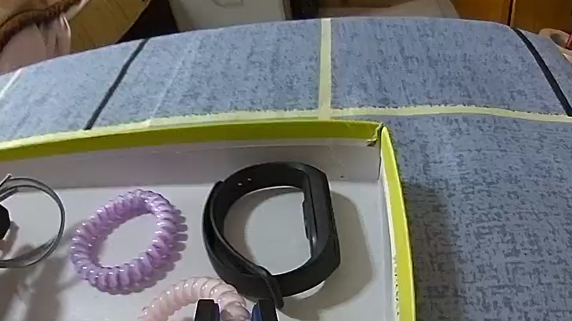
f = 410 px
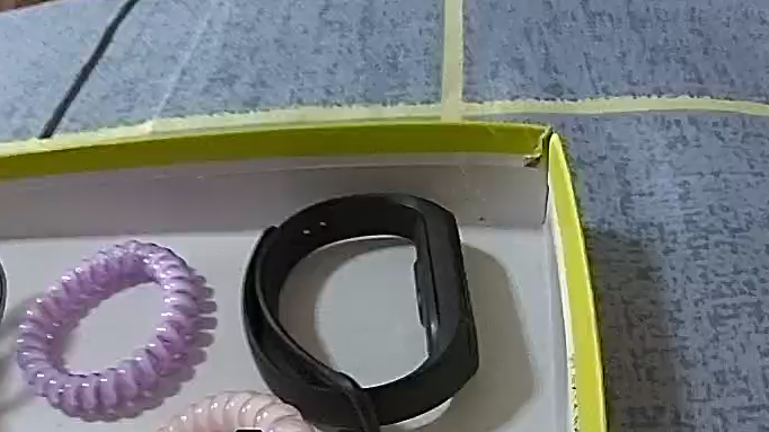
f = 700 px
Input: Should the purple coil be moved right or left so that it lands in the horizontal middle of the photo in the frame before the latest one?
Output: Right
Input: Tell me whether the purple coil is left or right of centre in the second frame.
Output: Left
